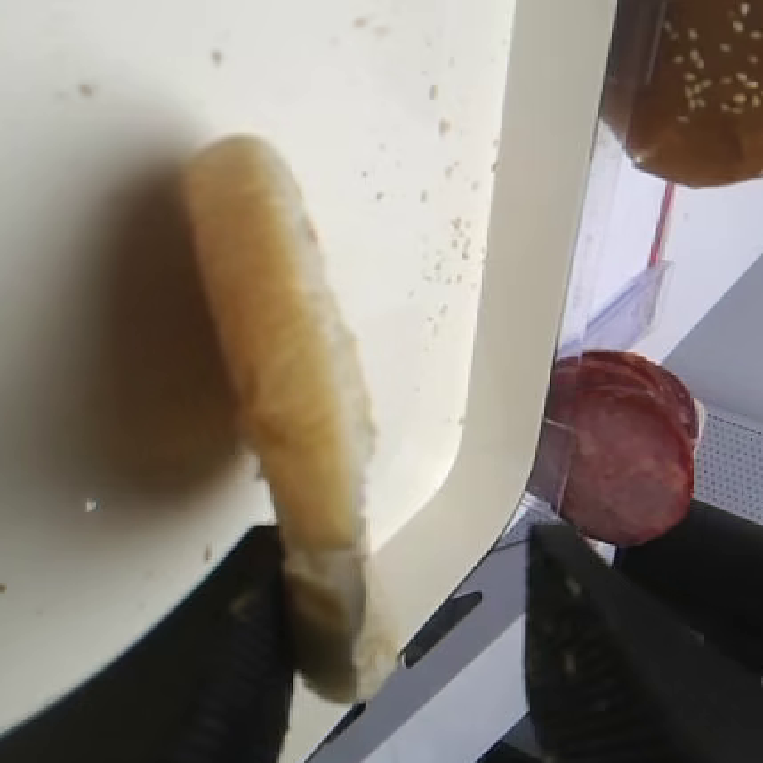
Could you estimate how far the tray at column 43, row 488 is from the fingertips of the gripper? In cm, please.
6.5 cm.

